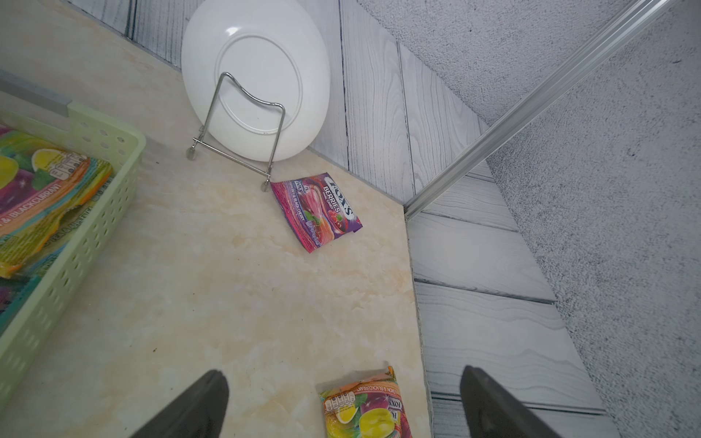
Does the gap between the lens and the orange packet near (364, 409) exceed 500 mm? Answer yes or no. no
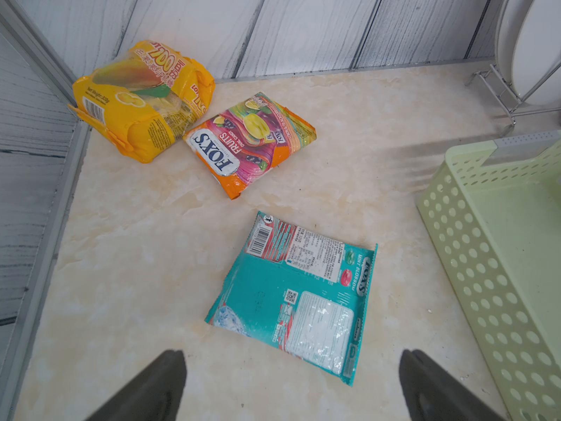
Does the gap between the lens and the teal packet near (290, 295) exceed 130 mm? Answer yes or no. yes
